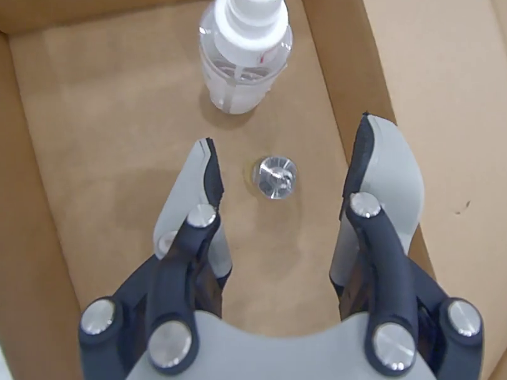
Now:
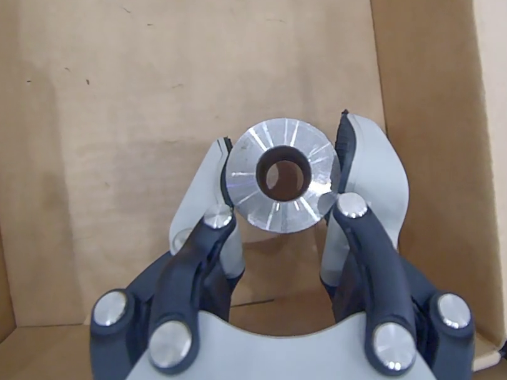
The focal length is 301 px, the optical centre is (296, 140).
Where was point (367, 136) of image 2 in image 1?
moved
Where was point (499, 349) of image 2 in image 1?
out of view
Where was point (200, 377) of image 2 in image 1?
on the gripper
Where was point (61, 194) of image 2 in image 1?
out of view
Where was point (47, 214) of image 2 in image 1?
out of view
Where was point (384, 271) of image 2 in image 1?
on the gripper
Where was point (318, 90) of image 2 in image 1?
out of view
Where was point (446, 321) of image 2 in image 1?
on the gripper
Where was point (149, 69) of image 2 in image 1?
out of view
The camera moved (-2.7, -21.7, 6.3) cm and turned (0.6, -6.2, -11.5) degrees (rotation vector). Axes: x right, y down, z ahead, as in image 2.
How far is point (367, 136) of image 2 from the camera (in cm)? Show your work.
Match in image 1: it moved, so can't triangulate
Estimated depth: about 10.7 cm
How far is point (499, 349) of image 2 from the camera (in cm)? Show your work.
Match in image 1: out of view, so can't triangulate
Estimated depth: about 10.2 cm
